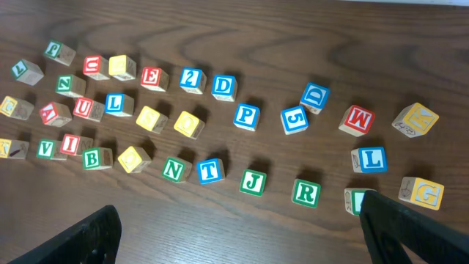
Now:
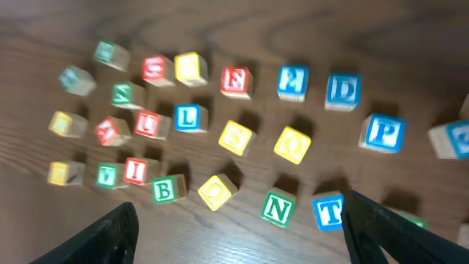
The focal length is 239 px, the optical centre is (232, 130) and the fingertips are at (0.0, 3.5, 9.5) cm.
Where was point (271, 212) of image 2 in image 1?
[168, 172]
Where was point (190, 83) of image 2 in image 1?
[121, 78]
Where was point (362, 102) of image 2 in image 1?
[240, 95]
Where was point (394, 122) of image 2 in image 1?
[253, 107]
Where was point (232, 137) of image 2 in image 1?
[146, 118]
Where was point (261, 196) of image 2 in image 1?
[165, 161]
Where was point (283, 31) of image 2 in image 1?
[193, 43]
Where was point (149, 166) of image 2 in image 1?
[82, 141]
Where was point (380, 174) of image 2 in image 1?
[250, 146]
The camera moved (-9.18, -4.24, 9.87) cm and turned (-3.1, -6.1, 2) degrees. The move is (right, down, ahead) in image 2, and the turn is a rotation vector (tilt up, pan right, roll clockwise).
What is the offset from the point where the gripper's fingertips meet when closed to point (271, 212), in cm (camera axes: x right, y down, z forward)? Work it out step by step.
Same point in image 1: (168, 172)
Lens distortion: small
Without the rotation = (168, 172) rotated by (3.1, 6.1, -2) degrees = (196, 160)
Shift in x = 196 - 271 = -75 px
Pixels from centre = 196 - 232 = -36 px
Depth = (focal length · move right - pixels from centre · move ahead) / shift = (239 · (-9.18) - (-36) · 9.87) / (-75) = (-2194.02 - (-355.32)) / (-75) = -1838.7 / (-75) = 24.5 cm
Right of the camera = (x - centre x) · depth / focal length = (271 - 232) · 24.5 / 239 = 4.0 cm
Down from the camera = (y - centre y) · depth / focal length = (212 - 130) · 24.5 / 239 = 8.4 cm
From the fingertips = (right, down, depth) - fingertips = (4.0, 8.4, 24.5) - (0.0, 3.5, 9.5) = (4.0, 4.9, 15.0) cm
If I closed now, would that point be between the fingertips? no
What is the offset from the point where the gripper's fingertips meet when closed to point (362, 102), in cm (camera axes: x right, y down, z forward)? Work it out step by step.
Same point in image 1: (240, 95)
Lens distortion: small
Without the rotation = (240, 95) rotated by (3.1, 6.1, -2) degrees = (264, 81)
Shift in x = 264 - 362 = -98 px
Pixels from centre = 264 - 232 = 32 px
Depth = (focal length · move right - pixels from centre · move ahead) / shift = (239 · (-9.18) - 32 · 9.87) / (-98) = (-2194.02 - 315.84) / (-98) = -2509.86 / (-98) = 25.6 cm
Right of the camera ≈ 14.1 cm
Down from the camera ≈ -3.1 cm
From the fingertips = (right, down, depth) - fingertips = (14.1, -3.1, 25.6) - (0.0, 3.5, 9.5) = (14.1, -6.6, 16.1) cm
If I closed now, would that point be between the fingertips? no
